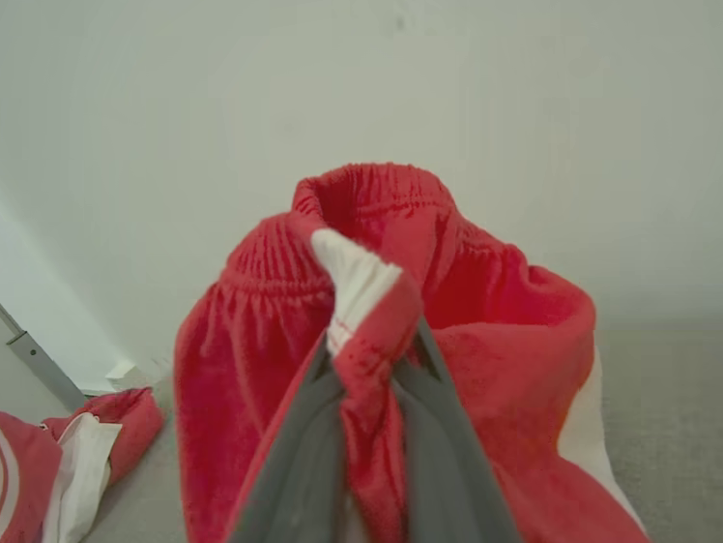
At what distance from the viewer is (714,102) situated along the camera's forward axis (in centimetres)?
36.4

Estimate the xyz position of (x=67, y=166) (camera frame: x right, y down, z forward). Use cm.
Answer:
(-48.8, -17.3, 83.0)

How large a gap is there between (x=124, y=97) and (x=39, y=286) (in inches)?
23.58

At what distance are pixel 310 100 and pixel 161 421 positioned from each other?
0.368 m

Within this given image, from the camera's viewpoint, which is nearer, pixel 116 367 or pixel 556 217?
pixel 556 217

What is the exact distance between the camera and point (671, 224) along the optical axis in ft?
1.391

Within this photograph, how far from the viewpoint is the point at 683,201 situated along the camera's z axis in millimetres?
409

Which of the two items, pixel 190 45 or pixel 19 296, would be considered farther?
pixel 19 296

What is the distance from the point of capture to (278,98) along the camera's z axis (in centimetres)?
56.0

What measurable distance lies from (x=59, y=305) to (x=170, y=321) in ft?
1.107

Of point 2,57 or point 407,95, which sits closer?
point 407,95

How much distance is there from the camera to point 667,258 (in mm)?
440

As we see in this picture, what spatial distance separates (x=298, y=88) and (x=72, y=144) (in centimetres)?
46.0

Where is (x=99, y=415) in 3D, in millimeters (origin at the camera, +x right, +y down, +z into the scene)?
(-238, 131, 441)

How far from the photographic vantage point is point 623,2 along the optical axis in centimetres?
36.2

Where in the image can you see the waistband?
[391, 187]

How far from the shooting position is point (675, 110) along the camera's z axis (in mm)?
379

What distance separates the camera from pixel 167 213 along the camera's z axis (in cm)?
76.8
